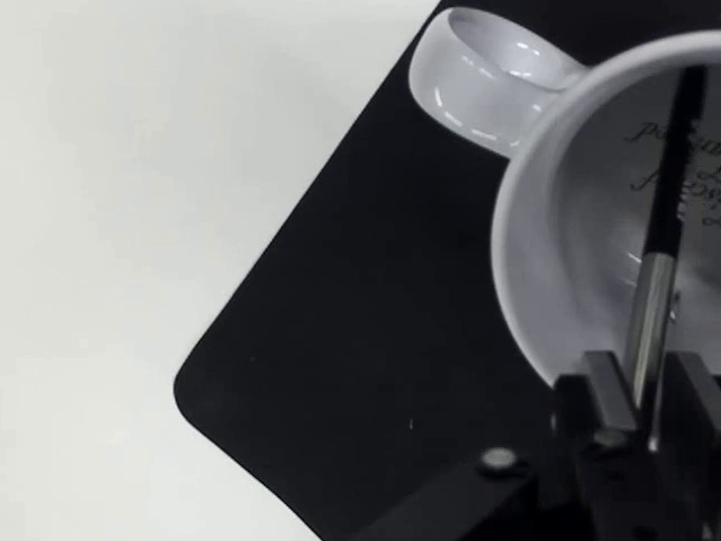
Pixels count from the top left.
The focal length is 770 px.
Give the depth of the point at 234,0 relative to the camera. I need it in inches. 10.9
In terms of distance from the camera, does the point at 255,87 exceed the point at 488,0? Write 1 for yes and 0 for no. 1
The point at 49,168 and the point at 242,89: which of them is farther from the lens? point at 49,168
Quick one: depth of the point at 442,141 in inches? 10.3
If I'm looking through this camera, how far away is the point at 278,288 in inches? 12.1
